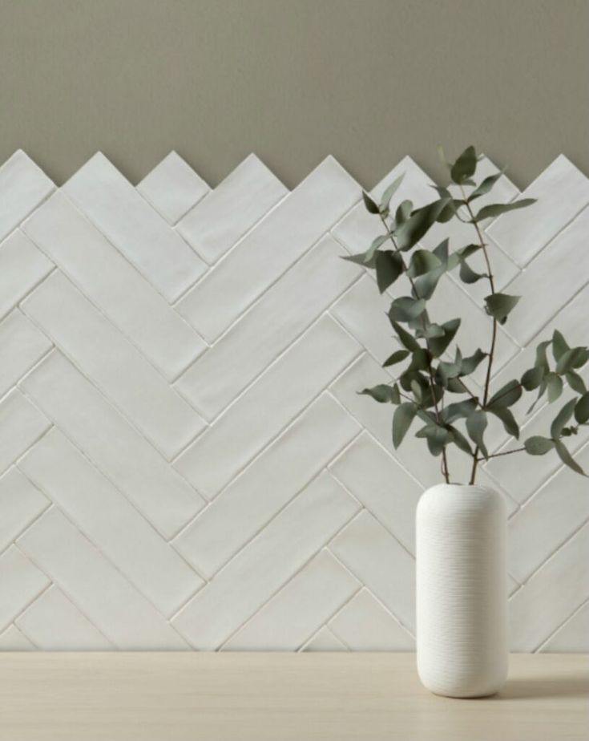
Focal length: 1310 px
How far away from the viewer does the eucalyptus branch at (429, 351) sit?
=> 1.43 m
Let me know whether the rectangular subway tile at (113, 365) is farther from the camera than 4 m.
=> Nope
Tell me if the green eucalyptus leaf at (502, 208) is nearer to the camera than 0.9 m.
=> Nope
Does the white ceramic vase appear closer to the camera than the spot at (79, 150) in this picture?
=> Yep
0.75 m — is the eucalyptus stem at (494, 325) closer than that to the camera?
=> Nope
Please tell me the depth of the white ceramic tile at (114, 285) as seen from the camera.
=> 1.63 m
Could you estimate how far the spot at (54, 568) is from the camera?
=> 1.61 m
